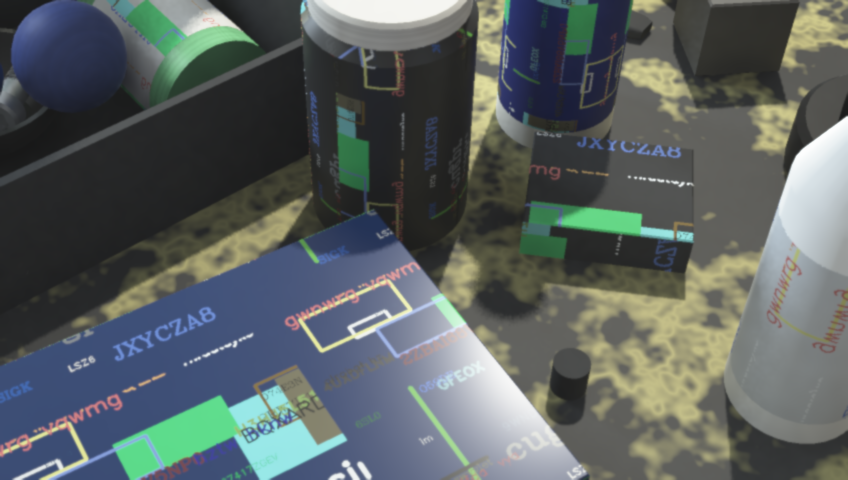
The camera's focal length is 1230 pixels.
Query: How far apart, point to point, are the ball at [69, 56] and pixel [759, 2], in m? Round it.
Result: 0.37 meters.
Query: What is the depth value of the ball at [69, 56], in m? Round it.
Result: 0.60 meters.
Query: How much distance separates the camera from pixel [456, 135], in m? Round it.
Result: 0.58 meters.
